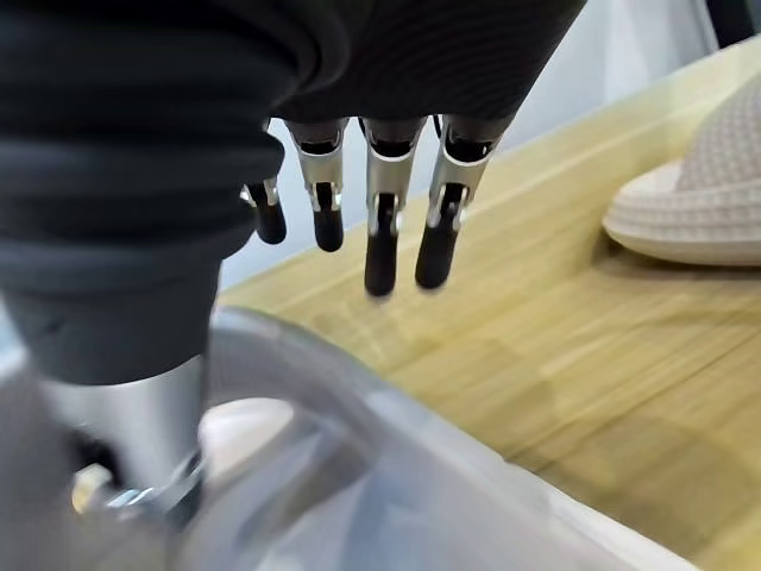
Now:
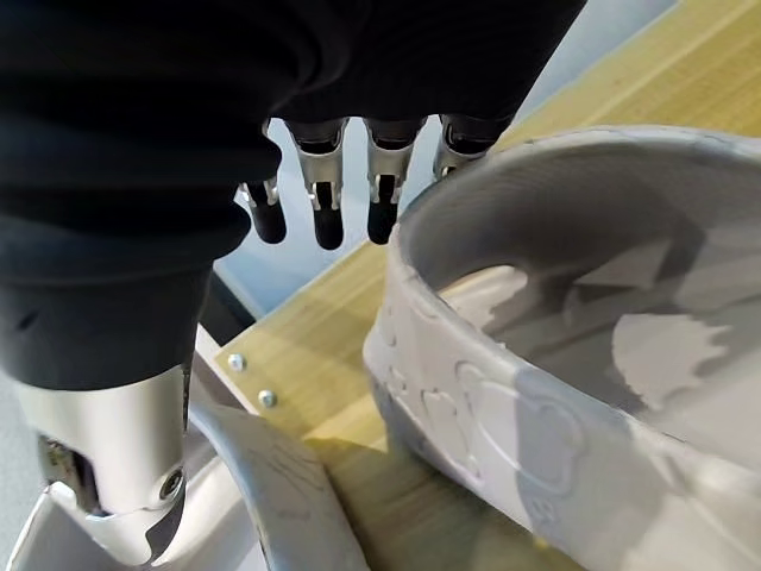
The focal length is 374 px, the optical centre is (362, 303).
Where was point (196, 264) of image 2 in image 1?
on the gripper
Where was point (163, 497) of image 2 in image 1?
on the gripper
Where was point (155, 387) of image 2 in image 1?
on the gripper
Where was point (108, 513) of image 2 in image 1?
moved
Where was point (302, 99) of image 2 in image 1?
on the gripper
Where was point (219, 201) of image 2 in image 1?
on the gripper
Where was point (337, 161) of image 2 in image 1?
on the gripper
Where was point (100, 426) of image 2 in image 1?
moved
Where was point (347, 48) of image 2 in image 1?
on the gripper
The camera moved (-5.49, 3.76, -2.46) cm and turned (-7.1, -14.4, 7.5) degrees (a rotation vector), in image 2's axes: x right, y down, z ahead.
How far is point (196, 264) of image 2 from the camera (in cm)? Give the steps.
Match in image 1: it moves with the camera, so can't triangulate
Estimated depth ≈ 6.3 cm
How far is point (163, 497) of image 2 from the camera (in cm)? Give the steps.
Match in image 1: it moves with the camera, so can't triangulate
Estimated depth ≈ 9.0 cm
